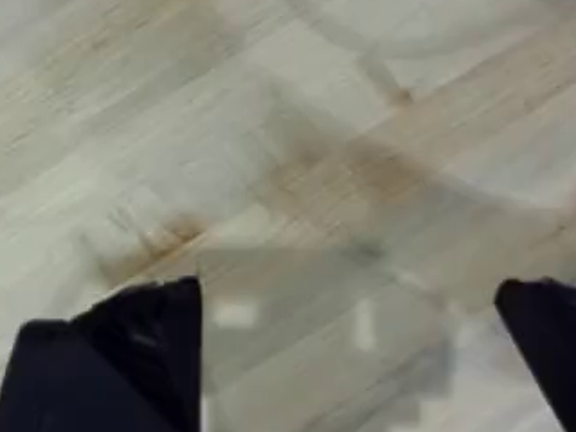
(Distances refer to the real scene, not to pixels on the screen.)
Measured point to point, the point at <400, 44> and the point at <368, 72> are 0.029 m apart.
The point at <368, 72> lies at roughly 0.452 m from the camera.
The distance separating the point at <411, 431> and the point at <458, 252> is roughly 0.117 m.
